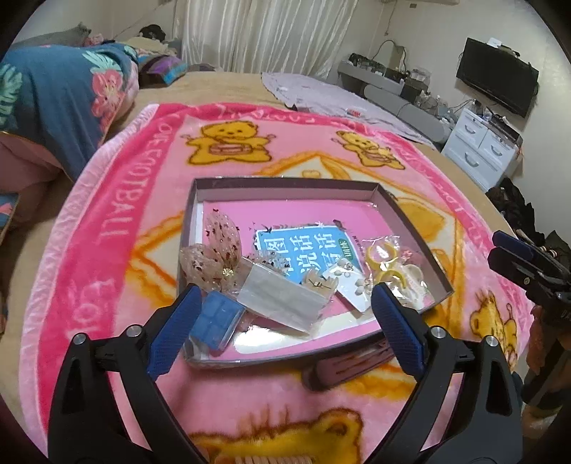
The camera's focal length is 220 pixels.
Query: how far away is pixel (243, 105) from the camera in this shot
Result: Around 56.1 centimeters.
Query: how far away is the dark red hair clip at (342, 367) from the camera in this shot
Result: Around 16.1 centimeters.
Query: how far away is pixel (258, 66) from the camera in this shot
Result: Around 206.0 centimeters.
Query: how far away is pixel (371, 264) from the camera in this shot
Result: Around 22.9 centimeters.
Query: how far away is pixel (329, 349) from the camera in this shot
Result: Around 15.7 centimeters.
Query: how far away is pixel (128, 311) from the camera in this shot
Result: Around 16.7 centimeters.
